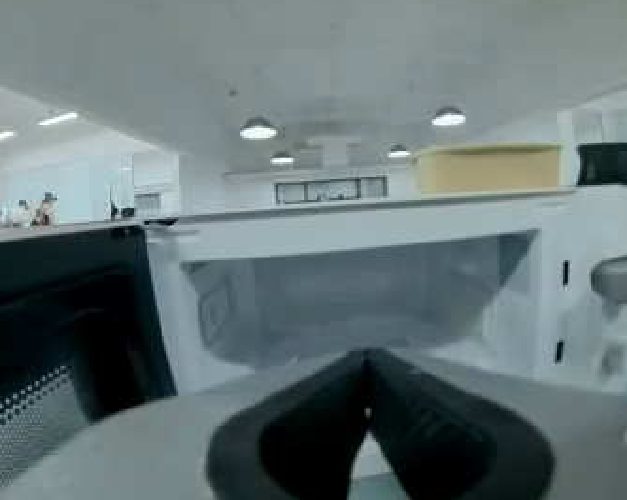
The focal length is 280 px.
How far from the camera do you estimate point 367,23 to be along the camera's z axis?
2.731m

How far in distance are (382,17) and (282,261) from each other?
11.597 feet

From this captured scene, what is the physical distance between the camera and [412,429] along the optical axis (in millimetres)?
84

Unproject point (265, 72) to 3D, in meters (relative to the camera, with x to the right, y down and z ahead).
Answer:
(-0.783, -2.604, 3.761)

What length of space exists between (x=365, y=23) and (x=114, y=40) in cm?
277.8

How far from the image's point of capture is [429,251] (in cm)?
44.5

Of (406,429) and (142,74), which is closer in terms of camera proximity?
(406,429)

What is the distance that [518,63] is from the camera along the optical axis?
8.852 feet

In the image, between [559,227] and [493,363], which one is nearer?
[559,227]

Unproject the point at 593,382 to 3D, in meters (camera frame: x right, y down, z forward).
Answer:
(0.253, 0.136, 0.184)

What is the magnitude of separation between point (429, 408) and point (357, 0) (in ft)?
11.820

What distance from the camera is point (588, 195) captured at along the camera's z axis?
169mm

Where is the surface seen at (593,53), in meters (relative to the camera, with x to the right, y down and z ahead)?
(3.204, -2.211, 1.865)

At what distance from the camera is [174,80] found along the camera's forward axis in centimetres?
330.0

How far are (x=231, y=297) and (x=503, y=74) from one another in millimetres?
4590

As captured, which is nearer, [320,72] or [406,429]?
[406,429]

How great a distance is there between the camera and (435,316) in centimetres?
44.0

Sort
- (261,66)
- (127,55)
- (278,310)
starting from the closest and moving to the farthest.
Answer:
1. (278,310)
2. (127,55)
3. (261,66)

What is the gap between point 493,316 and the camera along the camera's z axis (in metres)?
0.276

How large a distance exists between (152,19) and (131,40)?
13.78 inches

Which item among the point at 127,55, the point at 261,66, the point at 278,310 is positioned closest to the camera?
the point at 278,310

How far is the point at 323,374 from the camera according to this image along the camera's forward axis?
0.093m

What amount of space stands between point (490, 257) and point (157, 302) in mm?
309
